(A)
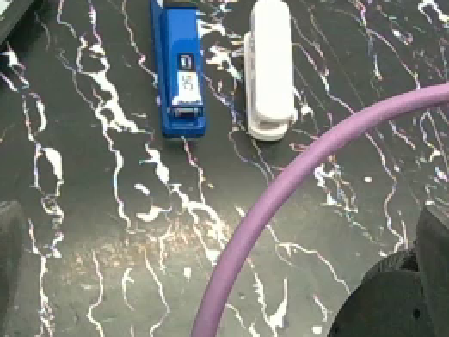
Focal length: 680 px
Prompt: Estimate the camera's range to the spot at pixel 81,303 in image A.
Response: 16.5 inches

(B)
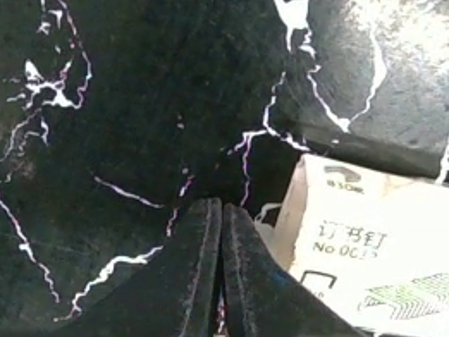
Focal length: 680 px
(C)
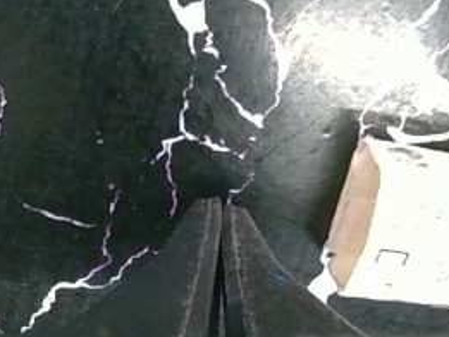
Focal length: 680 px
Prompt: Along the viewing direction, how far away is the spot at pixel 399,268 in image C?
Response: 5.5 inches

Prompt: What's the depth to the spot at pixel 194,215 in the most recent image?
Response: 5.3 inches

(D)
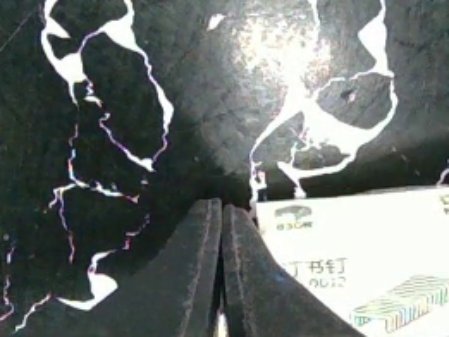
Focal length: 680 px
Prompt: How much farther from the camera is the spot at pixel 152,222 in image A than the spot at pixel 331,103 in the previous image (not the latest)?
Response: 12.4 inches

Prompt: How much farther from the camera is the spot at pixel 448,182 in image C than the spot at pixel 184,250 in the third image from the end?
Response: 0.8 inches

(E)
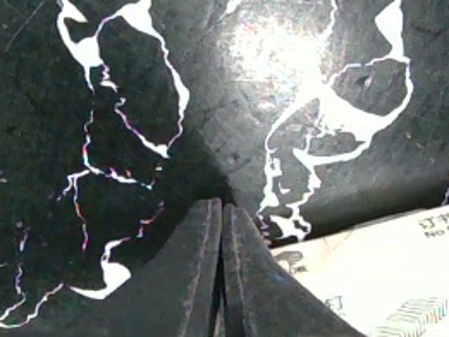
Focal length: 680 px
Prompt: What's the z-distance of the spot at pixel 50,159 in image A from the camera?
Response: 18.5 inches

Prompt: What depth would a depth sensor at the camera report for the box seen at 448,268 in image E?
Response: 5.7 inches

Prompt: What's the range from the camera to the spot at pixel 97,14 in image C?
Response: 5.0 inches

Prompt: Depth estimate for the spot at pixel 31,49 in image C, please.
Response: 5.1 inches

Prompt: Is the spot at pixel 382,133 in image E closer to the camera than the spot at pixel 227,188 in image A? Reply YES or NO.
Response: YES

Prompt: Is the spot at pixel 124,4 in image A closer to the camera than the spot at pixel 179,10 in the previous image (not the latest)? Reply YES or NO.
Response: NO

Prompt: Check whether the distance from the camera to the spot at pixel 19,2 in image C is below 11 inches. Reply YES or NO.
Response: YES

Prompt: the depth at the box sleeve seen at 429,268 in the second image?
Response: 5.3 inches

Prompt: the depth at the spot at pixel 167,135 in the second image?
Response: 5.5 inches

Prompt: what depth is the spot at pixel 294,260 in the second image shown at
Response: 5.2 inches

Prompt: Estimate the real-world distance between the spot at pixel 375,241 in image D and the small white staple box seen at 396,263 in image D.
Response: 0.3 inches

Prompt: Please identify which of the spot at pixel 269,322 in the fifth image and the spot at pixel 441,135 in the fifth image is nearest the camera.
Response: The spot at pixel 269,322 in the fifth image

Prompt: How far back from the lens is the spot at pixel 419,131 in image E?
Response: 5.9 inches

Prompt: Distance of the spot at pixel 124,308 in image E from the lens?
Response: 3.5 inches

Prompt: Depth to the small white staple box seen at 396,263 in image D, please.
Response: 5.4 inches

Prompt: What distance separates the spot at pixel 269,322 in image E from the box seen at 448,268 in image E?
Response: 2.9 inches

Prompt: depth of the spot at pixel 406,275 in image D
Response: 5.4 inches

